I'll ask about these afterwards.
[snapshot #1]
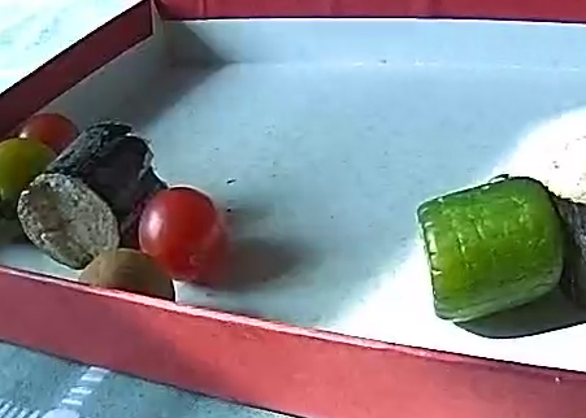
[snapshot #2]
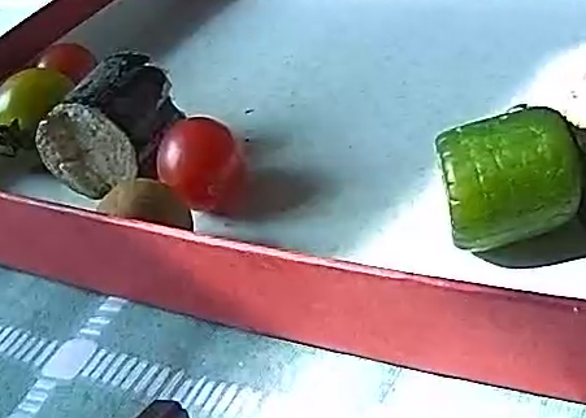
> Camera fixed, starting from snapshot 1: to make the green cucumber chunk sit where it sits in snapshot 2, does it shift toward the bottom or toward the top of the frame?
toward the top
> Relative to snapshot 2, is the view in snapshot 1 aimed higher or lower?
higher
